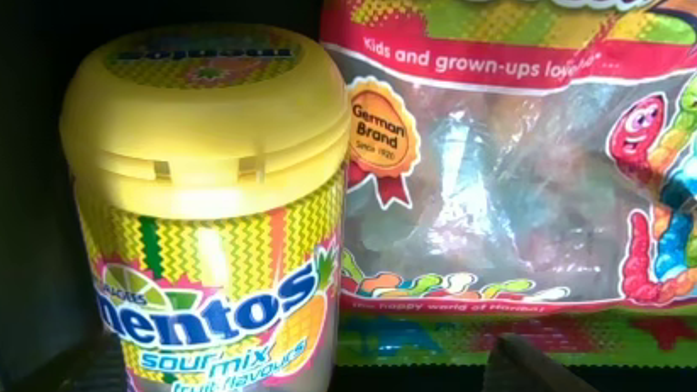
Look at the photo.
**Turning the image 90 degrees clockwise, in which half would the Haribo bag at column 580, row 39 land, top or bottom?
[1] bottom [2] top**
[1] bottom

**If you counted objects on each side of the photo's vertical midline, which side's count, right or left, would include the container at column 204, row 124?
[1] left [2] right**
[1] left

